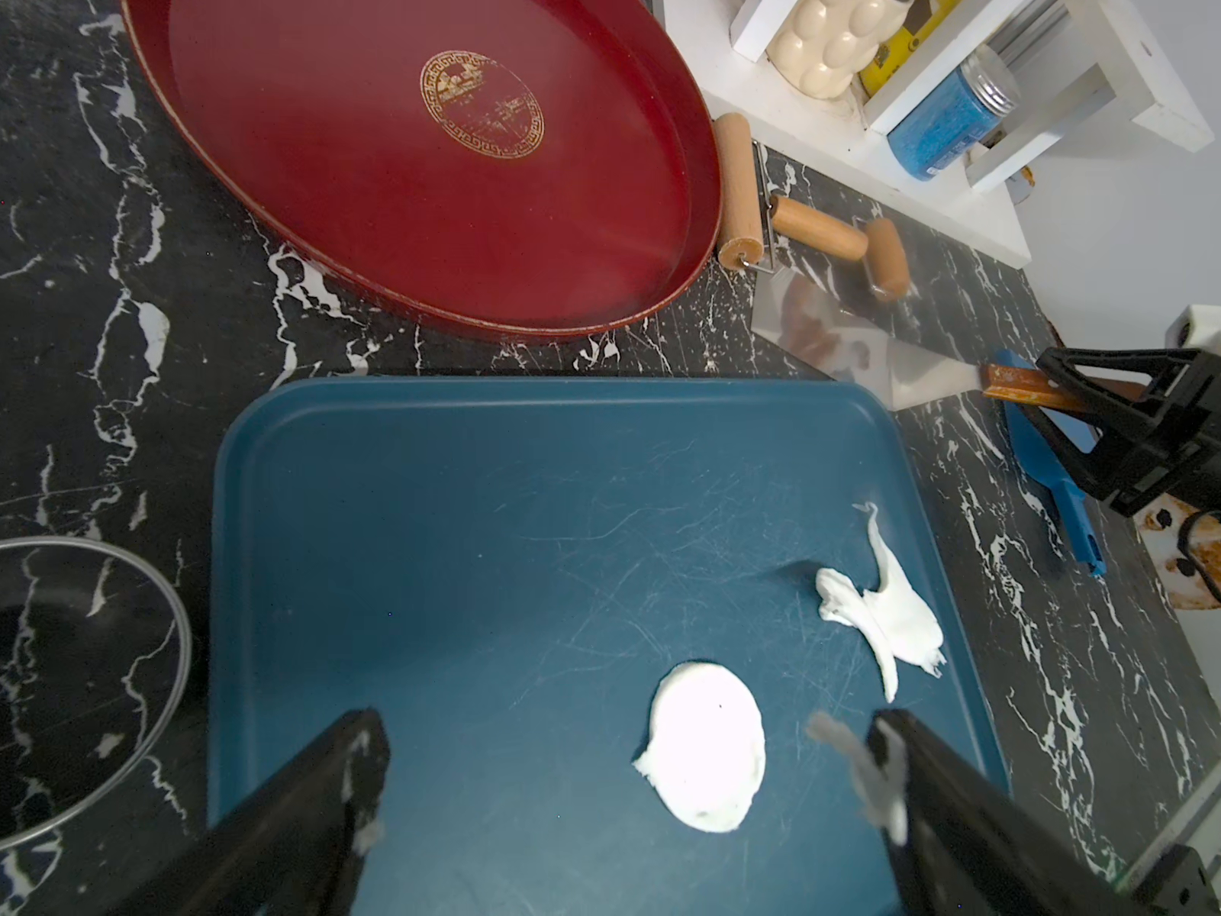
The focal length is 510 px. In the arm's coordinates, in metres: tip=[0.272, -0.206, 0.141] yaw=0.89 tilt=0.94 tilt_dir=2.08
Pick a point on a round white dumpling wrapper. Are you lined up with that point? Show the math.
Round white dumpling wrapper: at (705, 746)
Spot straight below the gripper: (481, 701)
Gap right in the picture ≈ 0.098 m
Gap up in the picture ≈ -0.020 m
Picture right, in the arm's axes = (cos(yaw), sin(yaw)) = (cos(0.89), sin(0.89)) = (0.629, 0.777)
Picture up, in the arm's axes = (-sin(yaw), cos(yaw)) = (-0.777, 0.629)
Move = gap right × picture right + gap up × picture up = 0.098 × (0.629, 0.777) + (-0.020) × (-0.777, 0.629) = (0.077, 0.064) m
Target = tip + move = (0.272, -0.206) + (0.077, 0.064) = (0.349, -0.142) m
Length of the move = √(0.077² + 0.064²) = 0.100 m
Lined up (within 0.02 m)? 0.100 ≥ 0.02, so no
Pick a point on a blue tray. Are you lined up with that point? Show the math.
Blue tray: at (469, 554)
Spot straight below the gripper: (481, 701)
Gap right in the picture ≈ -0.010 m
Gap up in the picture ≈ 0.052 m
Picture right, in the arm's axes = (cos(yaw), sin(yaw)) = (cos(0.89), sin(0.89)) = (0.629, 0.777)
Picture up, in the arm's axes = (-sin(yaw), cos(yaw)) = (-0.777, 0.629)
Move = gap right × picture right + gap up × picture up = -0.010 × (0.629, 0.777) + 0.052 × (-0.777, 0.629) = (-0.047, 0.025) m
Target = tip + move = (0.272, -0.206) + (-0.047, 0.025) = (0.225, -0.181) m
Length of the move = √((-0.047)² + 0.025²) = 0.053 m
Lined up (within 0.02 m)? 0.053 ≥ 0.02, so no
